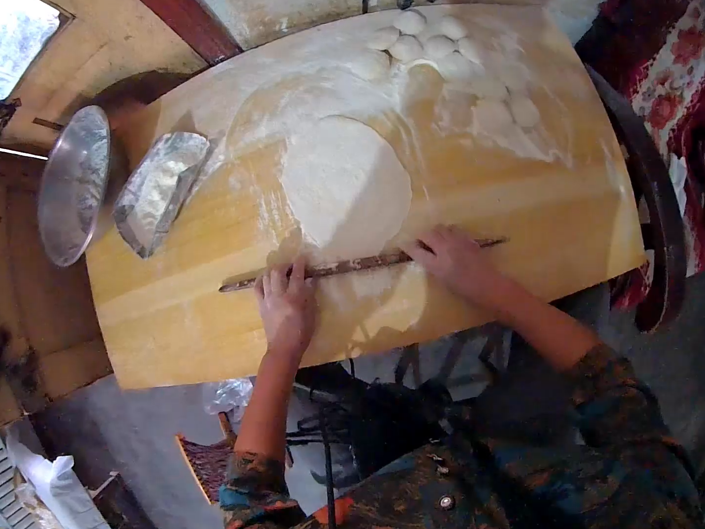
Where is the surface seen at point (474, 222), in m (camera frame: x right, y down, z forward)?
(0.186, -0.066, 0.435)

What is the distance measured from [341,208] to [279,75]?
27.4 cm

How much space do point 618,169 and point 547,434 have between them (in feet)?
1.63

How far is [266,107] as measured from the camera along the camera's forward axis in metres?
0.46

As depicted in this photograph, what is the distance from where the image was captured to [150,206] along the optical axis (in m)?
0.46

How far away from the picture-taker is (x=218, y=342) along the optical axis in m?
0.47

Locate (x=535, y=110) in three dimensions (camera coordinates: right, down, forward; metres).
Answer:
(0.317, -0.273, 0.409)

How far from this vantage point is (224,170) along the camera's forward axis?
0.47m

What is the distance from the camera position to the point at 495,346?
2.813 ft

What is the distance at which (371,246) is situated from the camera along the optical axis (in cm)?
44.7

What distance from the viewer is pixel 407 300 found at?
1.464 ft

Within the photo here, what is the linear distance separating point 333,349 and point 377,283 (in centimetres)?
12.5

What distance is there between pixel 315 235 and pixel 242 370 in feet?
0.87

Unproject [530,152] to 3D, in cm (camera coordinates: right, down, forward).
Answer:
(29.2, -18.7, 41.5)

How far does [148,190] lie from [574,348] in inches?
28.07

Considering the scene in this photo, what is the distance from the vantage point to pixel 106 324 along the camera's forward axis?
508 mm

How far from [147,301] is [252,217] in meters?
0.28

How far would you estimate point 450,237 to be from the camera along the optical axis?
0.40 metres
